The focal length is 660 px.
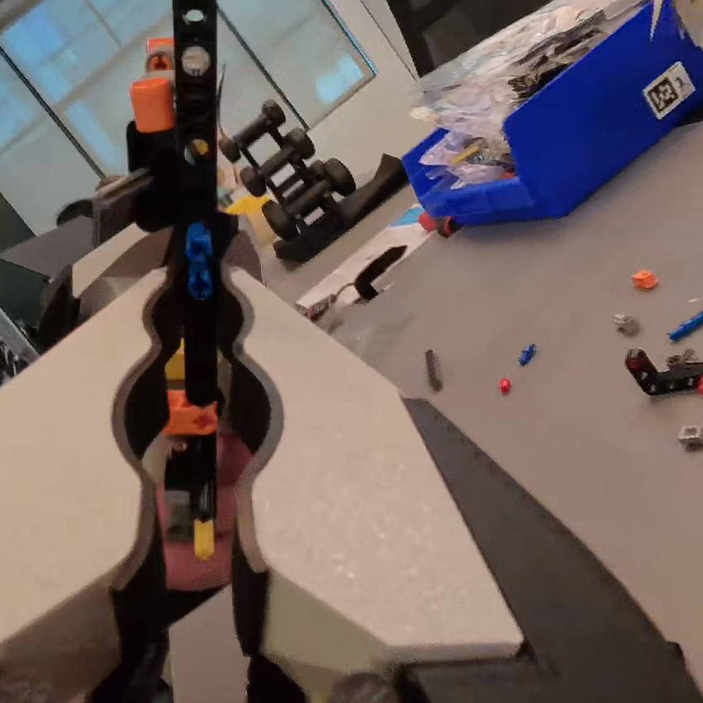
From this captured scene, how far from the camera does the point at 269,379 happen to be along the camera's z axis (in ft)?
0.323

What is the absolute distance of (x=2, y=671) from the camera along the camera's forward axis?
56mm

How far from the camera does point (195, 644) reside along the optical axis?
40.0 cm

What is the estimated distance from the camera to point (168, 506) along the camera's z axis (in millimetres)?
173

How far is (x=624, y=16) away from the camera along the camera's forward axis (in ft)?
2.054

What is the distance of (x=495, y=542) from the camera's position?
80 millimetres

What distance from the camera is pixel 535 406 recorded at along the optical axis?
41.0 centimetres
